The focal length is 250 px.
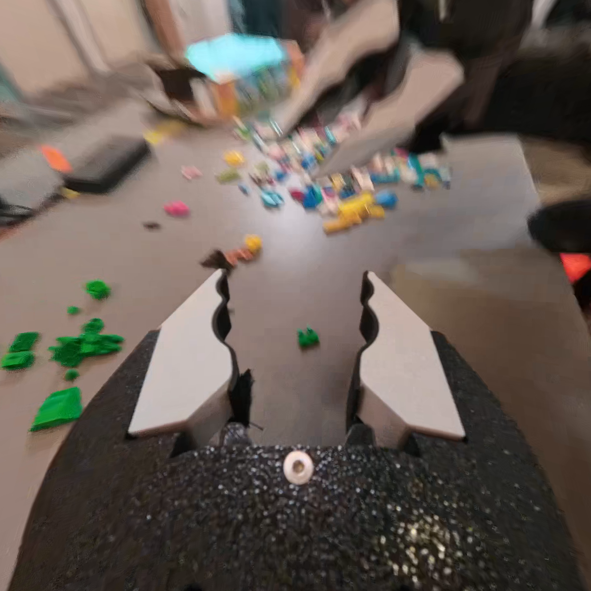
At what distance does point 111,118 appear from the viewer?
0.492 meters

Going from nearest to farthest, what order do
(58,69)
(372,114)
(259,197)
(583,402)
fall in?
1. (372,114)
2. (583,402)
3. (259,197)
4. (58,69)

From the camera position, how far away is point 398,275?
24.2 cm

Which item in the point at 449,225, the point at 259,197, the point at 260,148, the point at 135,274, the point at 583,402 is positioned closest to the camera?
the point at 583,402

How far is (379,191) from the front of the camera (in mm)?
328

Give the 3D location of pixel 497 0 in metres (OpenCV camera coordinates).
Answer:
(0.114, -0.166, 0.140)

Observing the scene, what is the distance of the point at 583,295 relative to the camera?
36.3 centimetres

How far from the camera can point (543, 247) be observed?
26.0cm

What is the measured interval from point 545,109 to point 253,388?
32.1cm

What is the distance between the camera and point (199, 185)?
34.4 cm

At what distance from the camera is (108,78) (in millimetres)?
3079

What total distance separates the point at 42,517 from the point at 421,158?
46.6 centimetres

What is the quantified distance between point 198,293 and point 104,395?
0.052m

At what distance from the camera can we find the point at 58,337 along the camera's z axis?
0.200 m

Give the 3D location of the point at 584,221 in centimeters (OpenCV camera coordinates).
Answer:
(29.2, -7.5, 25.0)

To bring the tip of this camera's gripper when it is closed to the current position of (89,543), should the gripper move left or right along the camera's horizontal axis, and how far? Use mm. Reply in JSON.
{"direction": "left", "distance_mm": 34}

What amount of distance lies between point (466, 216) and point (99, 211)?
44.8 centimetres

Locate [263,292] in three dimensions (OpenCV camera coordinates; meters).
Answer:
(-0.030, -0.003, 0.233)

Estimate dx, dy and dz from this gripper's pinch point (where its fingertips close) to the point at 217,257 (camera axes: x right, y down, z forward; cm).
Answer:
(-8.0, -2.3, 10.1)

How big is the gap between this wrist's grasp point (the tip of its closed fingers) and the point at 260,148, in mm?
338

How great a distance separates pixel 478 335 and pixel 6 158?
3.090 metres

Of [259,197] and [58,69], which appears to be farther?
[58,69]

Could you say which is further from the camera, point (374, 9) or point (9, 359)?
point (9, 359)

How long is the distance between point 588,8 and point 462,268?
3.159 meters

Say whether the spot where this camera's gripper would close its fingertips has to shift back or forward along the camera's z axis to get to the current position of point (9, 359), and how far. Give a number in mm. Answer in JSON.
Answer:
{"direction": "forward", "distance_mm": 36}

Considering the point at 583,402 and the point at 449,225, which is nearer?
the point at 583,402

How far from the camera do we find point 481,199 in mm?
312
